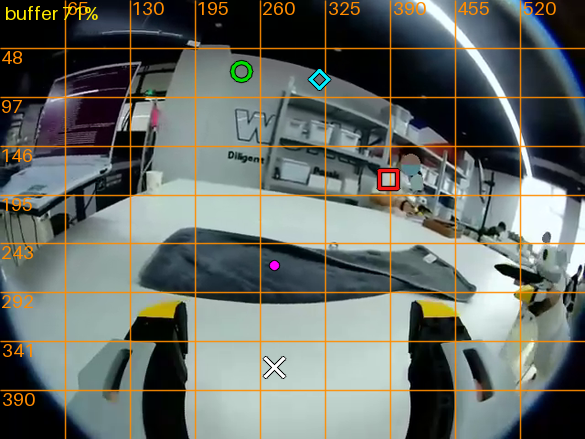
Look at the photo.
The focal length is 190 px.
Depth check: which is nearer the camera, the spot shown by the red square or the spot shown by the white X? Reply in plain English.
The spot shown by the white X, by the look of it.
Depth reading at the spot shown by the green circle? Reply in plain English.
Around 7 ft.
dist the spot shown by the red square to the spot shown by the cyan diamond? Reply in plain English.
Roughly 7 ft in a straight line.
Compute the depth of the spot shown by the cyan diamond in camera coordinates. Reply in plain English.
8 ft from the camera.
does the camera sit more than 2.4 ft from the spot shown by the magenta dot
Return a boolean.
false
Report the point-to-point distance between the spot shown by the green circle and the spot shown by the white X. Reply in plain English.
That's roughly 10 ft.
